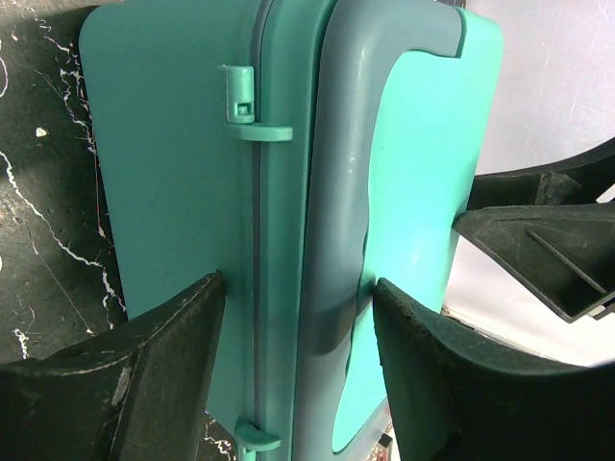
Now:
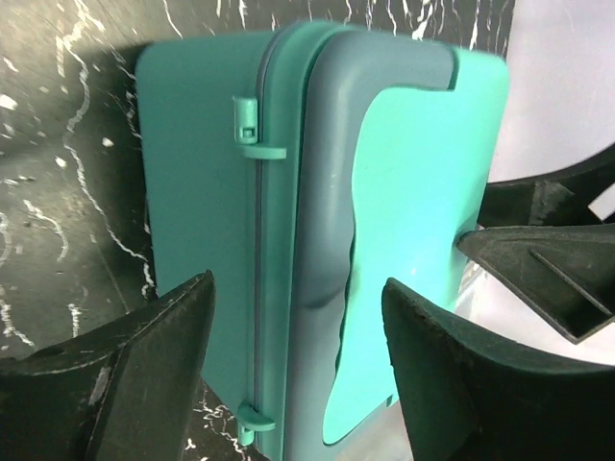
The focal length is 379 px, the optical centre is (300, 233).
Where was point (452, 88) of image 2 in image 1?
[459, 55]
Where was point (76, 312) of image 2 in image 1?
[24, 338]
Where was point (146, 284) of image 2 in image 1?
[107, 295]
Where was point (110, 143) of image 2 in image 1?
[45, 133]
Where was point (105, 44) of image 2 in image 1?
[23, 8]
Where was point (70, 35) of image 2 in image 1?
out of view
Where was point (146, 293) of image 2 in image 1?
[107, 304]
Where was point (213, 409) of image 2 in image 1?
hidden
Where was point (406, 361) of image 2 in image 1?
on the gripper
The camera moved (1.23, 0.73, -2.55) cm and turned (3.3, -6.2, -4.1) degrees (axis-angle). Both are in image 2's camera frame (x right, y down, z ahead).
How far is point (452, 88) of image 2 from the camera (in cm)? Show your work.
In image 1: (459, 55)
Lens distortion: small
With the camera's turn undone = (459, 55) rotated by (-3.3, 6.2, 4.1) degrees = (517, 86)
Parallax in x = 517 − 452 = 65 px
Pixels from centre = 517 − 300 = 217 px
Depth = (focal length × move right − pixels from centre × move ahead) ÷ parallax = (379 × 1.23 − 217 × (-2.55)) ÷ 65 = (466.17 − (-553.35)) ÷ 65 = 1019.52 ÷ 65 = 15.7 cm
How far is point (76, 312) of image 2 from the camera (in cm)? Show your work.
In image 1: (24, 338)
Lens distortion: small
With the camera's turn undone = (24, 338) rotated by (-3.3, 6.2, 4.1) degrees = (72, 336)
Parallax in y = 336 − 312 = 24 px
Pixels from centre = 336 − 233 = 103 px
Depth = (focal length × move down − pixels from centre × move ahead) ÷ parallax = (379 × 0.73 − 103 × (-2.55)) ÷ 24 = (276.67 − (-262.65)) ÷ 24 = 539.32 ÷ 24 = 22.5 cm
